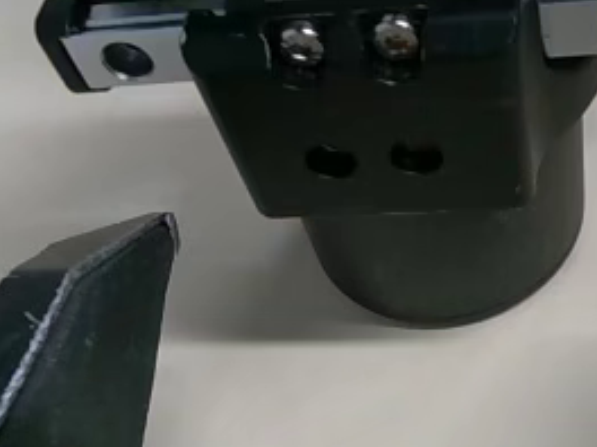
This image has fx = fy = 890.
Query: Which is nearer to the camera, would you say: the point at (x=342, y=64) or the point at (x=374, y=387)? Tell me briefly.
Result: the point at (x=342, y=64)
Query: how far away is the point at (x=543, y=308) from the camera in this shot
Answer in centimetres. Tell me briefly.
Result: The point at (x=543, y=308) sits about 13.4 centimeters away.
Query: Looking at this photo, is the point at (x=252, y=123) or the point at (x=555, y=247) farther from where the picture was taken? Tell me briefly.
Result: The point at (x=555, y=247), by depth.
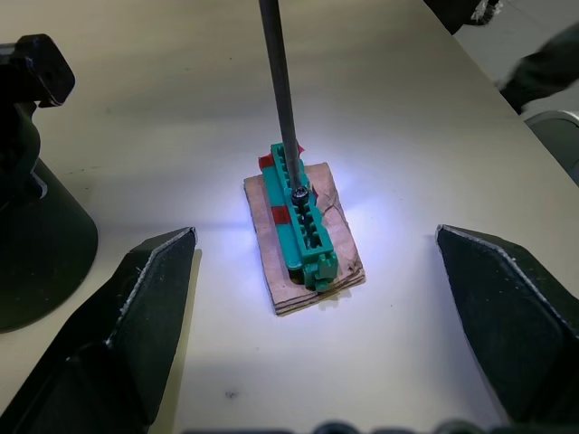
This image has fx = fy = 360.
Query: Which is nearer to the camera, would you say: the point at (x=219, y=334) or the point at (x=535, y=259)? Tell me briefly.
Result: the point at (x=535, y=259)
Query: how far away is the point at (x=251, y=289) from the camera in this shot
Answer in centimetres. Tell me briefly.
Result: The point at (x=251, y=289) sits about 10.5 centimeters away.
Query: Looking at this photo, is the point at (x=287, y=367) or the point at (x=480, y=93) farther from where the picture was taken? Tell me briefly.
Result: The point at (x=480, y=93), by depth.
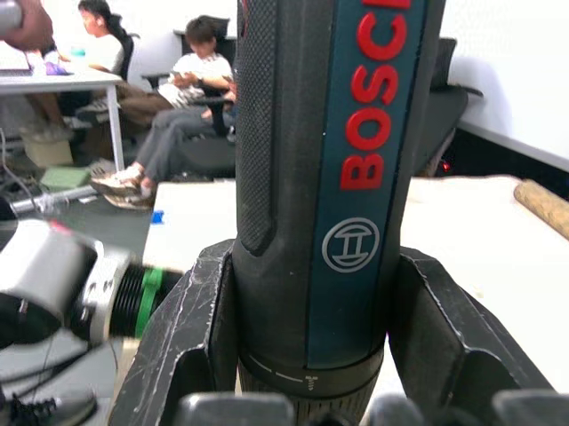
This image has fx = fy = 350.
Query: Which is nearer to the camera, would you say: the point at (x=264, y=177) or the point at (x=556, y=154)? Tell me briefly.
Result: the point at (x=264, y=177)
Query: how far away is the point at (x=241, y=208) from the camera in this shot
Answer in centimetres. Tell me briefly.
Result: The point at (x=241, y=208) sits about 6.8 centimeters away.
